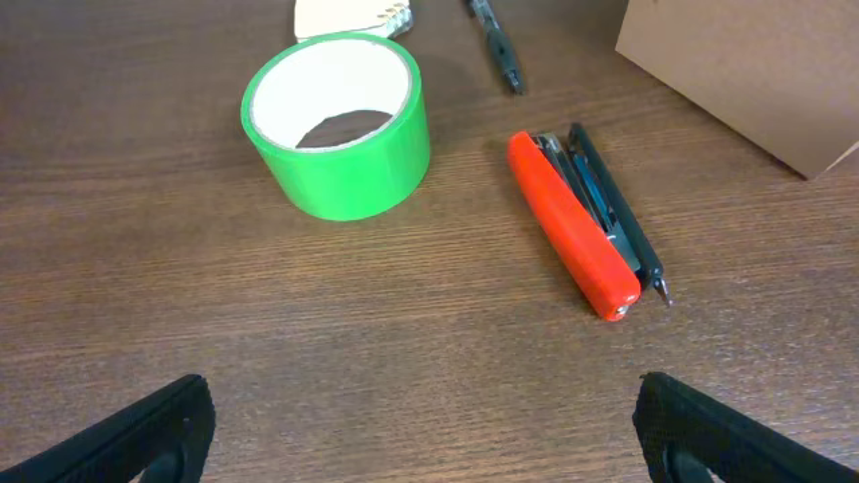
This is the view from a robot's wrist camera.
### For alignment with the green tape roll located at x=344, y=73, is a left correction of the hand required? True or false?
True.

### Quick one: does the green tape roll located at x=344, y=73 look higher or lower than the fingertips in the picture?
Higher.

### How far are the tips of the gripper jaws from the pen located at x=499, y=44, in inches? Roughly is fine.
Approx. 10 in.

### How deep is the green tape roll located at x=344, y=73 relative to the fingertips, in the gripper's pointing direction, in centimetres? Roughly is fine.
Approx. 19 cm.

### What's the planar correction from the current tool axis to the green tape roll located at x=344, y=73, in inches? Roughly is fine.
Left 2 in; up 2 in.

